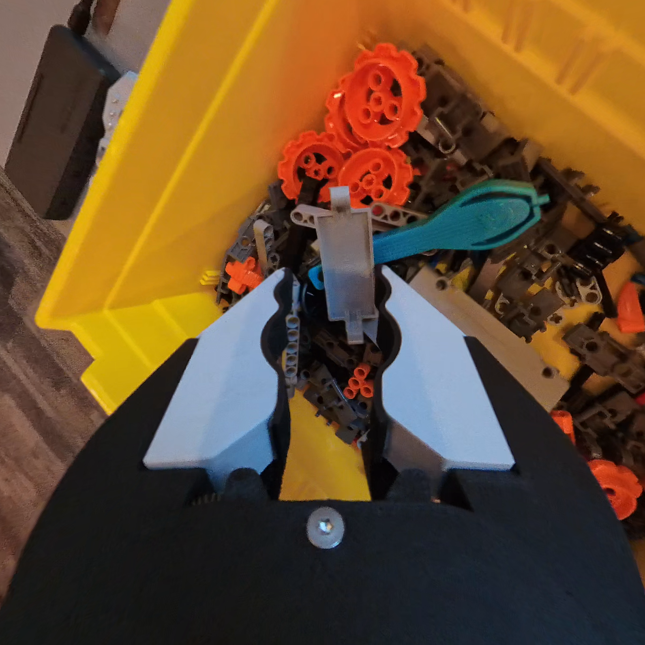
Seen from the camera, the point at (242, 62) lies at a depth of 0.115m.
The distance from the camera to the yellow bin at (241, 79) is 0.120m.
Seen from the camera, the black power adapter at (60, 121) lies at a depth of 0.232m.
